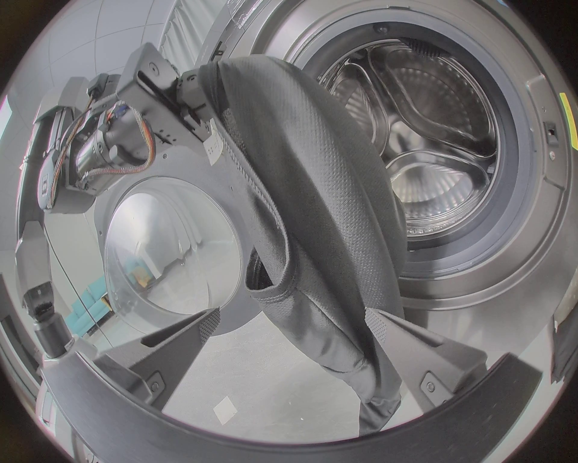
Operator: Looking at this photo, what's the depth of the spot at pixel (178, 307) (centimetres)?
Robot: 29.6cm
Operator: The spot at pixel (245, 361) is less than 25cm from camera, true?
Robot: no
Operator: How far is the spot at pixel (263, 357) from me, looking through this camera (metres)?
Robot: 0.456m
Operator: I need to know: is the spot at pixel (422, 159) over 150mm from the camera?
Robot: yes
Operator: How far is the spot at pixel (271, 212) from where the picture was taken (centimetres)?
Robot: 8.3cm
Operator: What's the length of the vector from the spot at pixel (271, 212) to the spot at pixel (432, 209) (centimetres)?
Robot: 47.2cm
